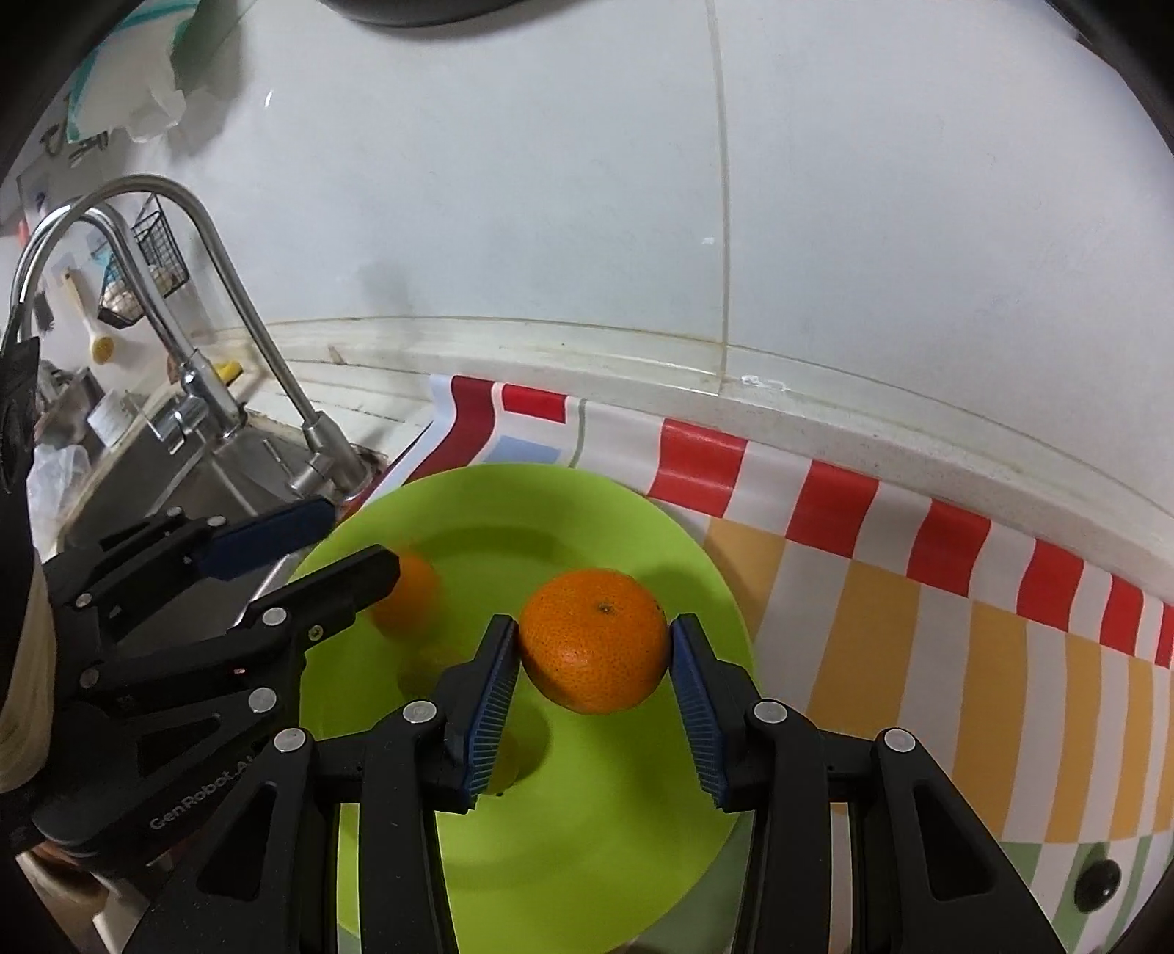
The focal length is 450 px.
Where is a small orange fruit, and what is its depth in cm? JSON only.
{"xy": [593, 634], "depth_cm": 10.2}
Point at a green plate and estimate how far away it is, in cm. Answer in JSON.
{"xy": [605, 829], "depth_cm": 12.1}
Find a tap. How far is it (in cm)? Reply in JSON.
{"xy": [218, 395], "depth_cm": 34.4}
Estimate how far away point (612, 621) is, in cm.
10.4
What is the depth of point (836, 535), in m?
0.187
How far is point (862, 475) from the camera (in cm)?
18.1
